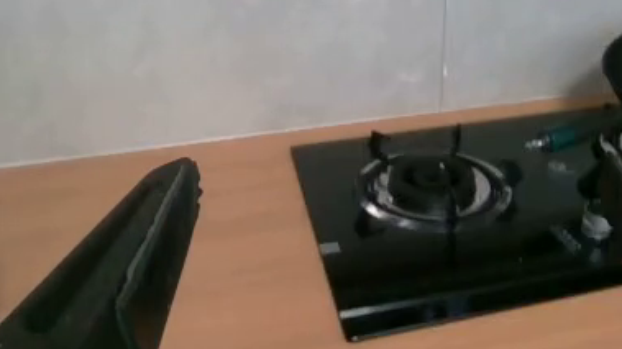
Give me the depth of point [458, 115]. ~0.898 m
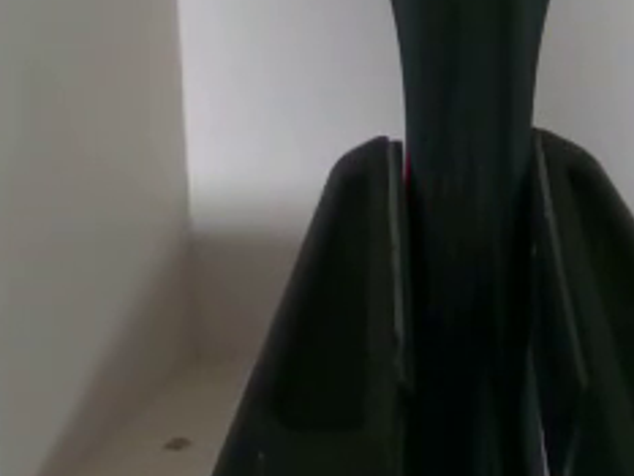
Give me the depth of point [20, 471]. ~0.308 m
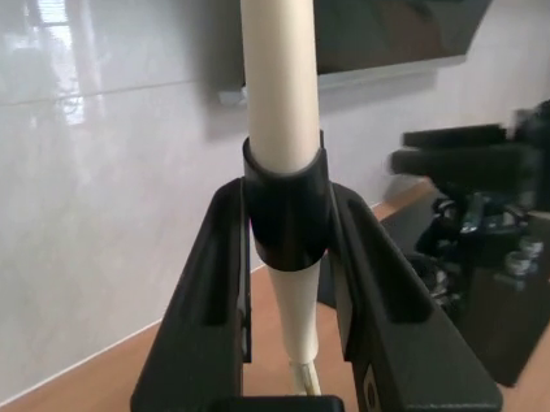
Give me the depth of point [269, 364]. ~0.587 m
